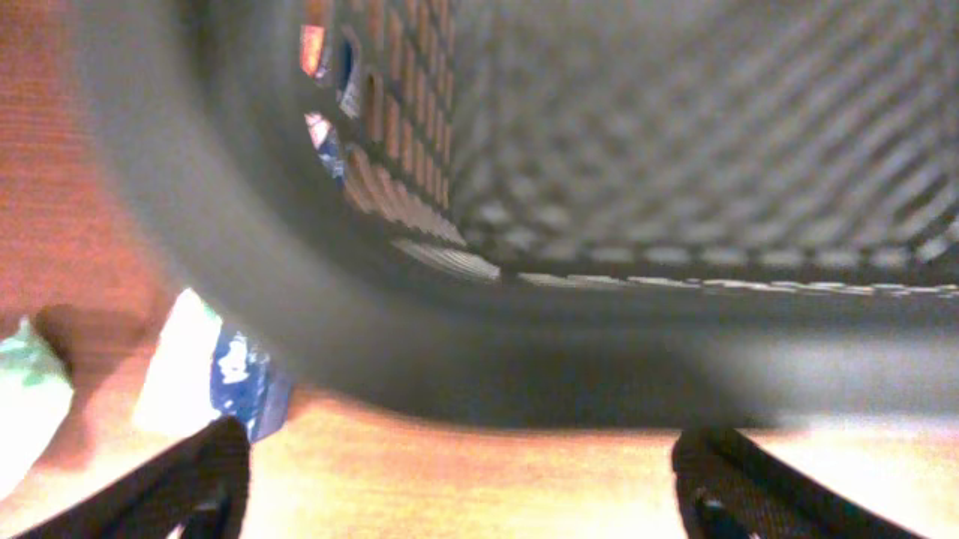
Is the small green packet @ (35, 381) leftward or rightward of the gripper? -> That's left.
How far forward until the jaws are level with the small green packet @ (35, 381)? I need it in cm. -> 17.4 centimeters.
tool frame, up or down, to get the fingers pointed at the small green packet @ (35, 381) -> Move down.
